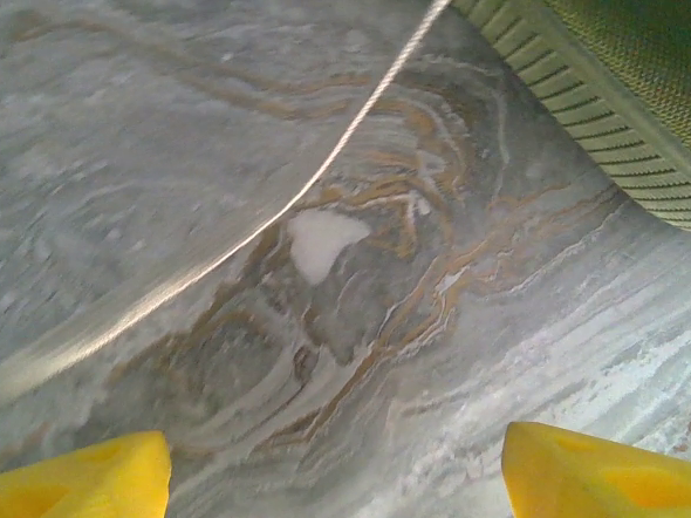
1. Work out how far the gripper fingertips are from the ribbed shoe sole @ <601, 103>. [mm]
95 mm.
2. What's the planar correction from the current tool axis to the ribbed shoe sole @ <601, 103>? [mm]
Right 59 mm and up 63 mm.
